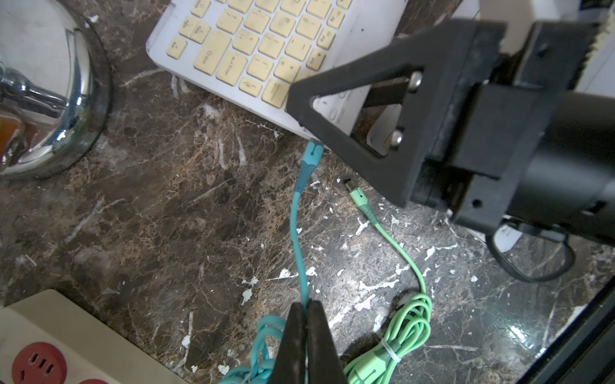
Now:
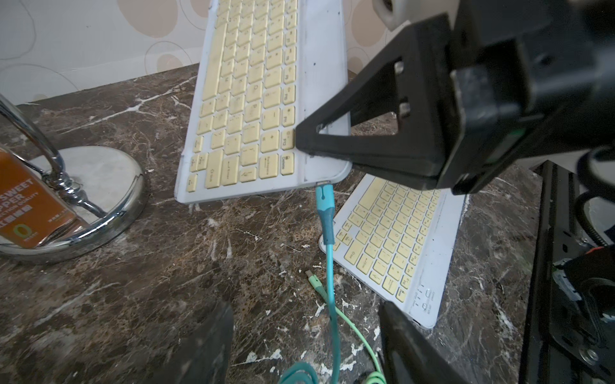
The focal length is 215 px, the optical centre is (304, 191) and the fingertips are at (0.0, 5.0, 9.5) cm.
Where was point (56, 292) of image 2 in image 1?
[66, 210]
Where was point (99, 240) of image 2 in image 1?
[78, 146]
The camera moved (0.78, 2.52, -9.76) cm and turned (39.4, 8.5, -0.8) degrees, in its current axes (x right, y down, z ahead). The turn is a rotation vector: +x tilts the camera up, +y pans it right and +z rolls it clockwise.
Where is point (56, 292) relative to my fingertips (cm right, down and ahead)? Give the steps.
Same point in image 1: (66, 210)
Lens distortion: small
Without the rotation = (66, 210) rotated by (-39.4, -8.5, 0.8) degrees = (-169, 433)
Shift in x = -169 - 56 = -225 px
Pixels from centre = -169 - 304 = -473 px
Depth = (focal length × move right - pixels from centre × move ahead) / shift = (215 × 0.78 - (-473) × (-9.76)) / (-225) = (167.7 - 4616.48) / (-225) = -4448.78 / (-225) = 19.8 cm
Right of the camera ≈ -23.0 cm
Down from the camera ≈ 8.7 cm
From the fingertips = (right, down, depth) - fingertips = (-23.0, 8.7, 19.8) - (0.0, 5.0, 9.5) = (-23.0, 3.7, 10.3) cm
Would closing now pinch that exact spot? no
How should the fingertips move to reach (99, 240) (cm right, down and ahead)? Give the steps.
Same point in image 1: (78, 146)
Lens distortion: small
Without the rotation = (78, 146) rotated by (-39.4, -8.5, 0.8) degrees = (-34, 306)
Shift in x = -34 - 99 = -133 px
Pixels from centre = -34 - 304 = -338 px
Depth = (focal length × move right - pixels from centre × move ahead) / shift = (215 × 0.78 - (-338) × (-9.76)) / (-133) = (167.7 - 3298.88) / (-133) = -3131.18 / (-133) = 23.5 cm
Right of the camera ≈ -22.5 cm
Down from the camera ≈ 5.0 cm
From the fingertips = (right, down, depth) - fingertips = (-22.5, 5.0, 23.5) - (0.0, 5.0, 9.5) = (-22.5, 0.0, 14.0) cm
Would closing now pinch that exact spot? no
